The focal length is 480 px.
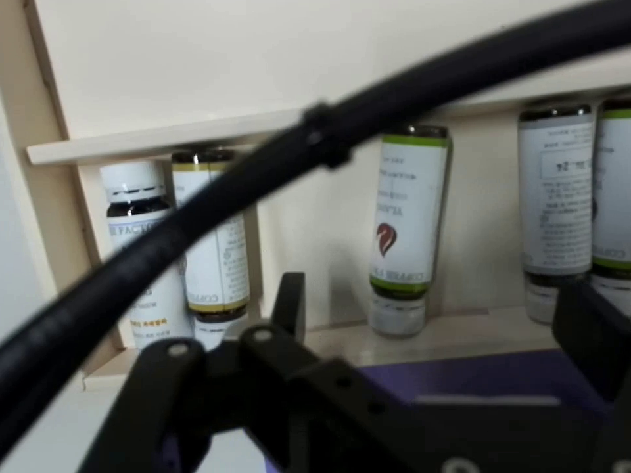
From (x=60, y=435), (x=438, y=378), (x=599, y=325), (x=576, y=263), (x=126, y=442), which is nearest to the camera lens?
(x=126, y=442)

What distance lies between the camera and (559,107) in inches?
6.42

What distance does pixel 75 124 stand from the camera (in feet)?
0.65

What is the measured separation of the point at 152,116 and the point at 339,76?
7.5 cm

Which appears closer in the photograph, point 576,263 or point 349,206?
point 576,263

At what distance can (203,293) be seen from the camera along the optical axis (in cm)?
18.4

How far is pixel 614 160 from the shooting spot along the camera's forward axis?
166 mm

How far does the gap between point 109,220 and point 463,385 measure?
15.0cm

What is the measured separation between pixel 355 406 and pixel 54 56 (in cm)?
18.2

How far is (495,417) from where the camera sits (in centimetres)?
9.0

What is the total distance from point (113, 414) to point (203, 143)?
0.11m

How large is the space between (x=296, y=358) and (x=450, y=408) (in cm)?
3.4

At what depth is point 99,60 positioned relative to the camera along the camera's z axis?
0.19 m

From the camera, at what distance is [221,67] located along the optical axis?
0.613ft

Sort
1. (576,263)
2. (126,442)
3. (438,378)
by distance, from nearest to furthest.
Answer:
(126,442) < (576,263) < (438,378)

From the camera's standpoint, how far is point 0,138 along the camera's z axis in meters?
0.17

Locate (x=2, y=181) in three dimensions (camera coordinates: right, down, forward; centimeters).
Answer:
(-12.9, -2.3, 20.8)

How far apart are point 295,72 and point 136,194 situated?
0.07 m

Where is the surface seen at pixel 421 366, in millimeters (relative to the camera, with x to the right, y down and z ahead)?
(42, 52, 189)

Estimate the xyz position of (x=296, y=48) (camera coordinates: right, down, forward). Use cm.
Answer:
(-0.7, -7.1, 18.3)

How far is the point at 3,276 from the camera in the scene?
218mm

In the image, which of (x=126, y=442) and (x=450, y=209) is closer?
(x=126, y=442)

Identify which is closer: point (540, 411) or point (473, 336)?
point (540, 411)
